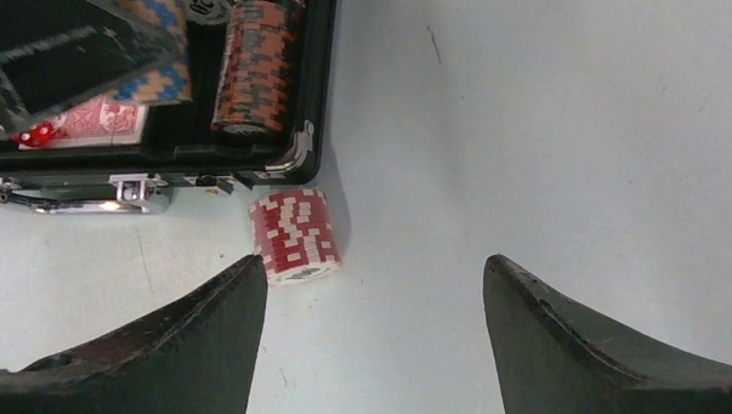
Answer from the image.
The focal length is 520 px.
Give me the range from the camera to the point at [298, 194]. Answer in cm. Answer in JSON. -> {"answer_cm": 24.9}
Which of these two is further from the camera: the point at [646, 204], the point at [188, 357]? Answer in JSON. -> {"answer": "point at [646, 204]"}
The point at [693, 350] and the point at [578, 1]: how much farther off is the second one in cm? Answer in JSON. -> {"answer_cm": 5.1}
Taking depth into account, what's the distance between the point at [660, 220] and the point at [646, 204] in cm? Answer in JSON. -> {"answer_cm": 0.9}
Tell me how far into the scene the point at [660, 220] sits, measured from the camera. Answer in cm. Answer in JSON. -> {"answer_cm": 23.2}
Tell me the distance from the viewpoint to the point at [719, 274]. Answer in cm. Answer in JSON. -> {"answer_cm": 22.0}
